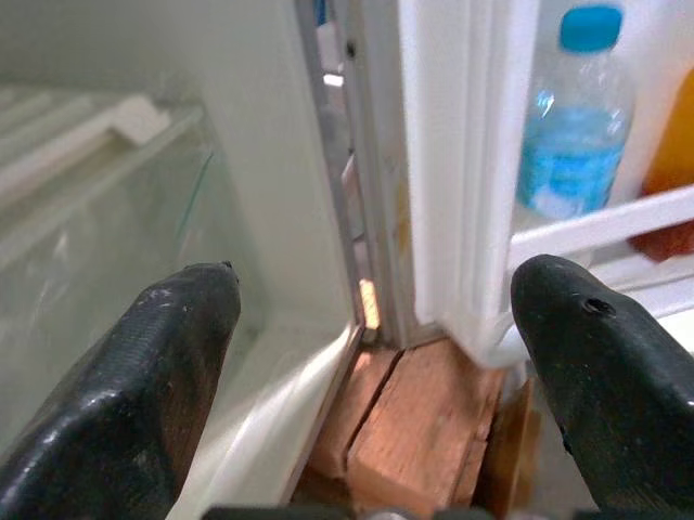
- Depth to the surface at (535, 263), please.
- 9.7 cm
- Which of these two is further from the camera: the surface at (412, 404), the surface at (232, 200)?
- The surface at (412, 404)
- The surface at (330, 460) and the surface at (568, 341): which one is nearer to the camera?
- The surface at (568, 341)
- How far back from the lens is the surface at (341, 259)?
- 35.2 cm
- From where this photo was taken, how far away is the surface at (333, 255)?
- 35.0 cm
